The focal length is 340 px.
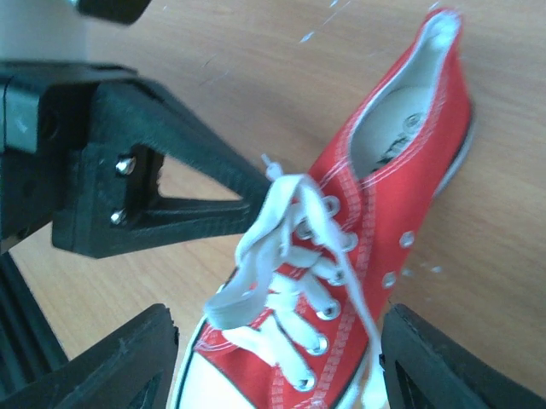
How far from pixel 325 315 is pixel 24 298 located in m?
0.286

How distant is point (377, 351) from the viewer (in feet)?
0.513

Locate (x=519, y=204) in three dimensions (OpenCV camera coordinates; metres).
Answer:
(0.132, 0.000, 0.177)

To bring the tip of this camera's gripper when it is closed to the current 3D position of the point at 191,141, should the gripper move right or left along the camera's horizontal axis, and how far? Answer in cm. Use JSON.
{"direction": "left", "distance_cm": 3.0}

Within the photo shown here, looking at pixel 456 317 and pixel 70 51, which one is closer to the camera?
pixel 70 51

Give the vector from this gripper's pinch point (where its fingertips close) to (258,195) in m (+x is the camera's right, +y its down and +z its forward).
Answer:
(-0.007, -0.037, 0.037)

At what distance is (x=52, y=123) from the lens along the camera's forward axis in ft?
0.312

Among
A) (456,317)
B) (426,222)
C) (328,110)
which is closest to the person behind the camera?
(456,317)

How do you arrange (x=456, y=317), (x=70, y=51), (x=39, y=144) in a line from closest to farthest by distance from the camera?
(x=39, y=144), (x=70, y=51), (x=456, y=317)

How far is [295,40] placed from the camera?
28.4cm

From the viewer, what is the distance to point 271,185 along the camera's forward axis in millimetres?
133

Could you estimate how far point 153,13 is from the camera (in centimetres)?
39.0

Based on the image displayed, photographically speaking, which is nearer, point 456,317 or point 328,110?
point 456,317

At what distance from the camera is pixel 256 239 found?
0.443ft

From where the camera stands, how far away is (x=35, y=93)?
0.089 meters

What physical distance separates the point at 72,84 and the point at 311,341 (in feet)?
0.430

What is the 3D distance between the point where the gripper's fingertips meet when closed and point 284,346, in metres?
0.063

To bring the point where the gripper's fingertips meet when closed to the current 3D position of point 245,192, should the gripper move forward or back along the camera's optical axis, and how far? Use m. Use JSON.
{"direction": "forward", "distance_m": 0.035}

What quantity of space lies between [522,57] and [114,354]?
262 mm

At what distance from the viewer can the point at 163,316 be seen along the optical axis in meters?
0.087

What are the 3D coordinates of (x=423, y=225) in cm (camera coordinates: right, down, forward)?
(8.6, 1.2, 19.2)

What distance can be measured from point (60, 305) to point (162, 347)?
24.3 cm

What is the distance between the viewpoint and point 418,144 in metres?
0.149

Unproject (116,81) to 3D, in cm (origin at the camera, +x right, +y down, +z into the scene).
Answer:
(-5.6, -4.4, 11.9)

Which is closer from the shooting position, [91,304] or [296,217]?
[296,217]

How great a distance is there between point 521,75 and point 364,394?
0.674 ft

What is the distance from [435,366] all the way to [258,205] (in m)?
0.084
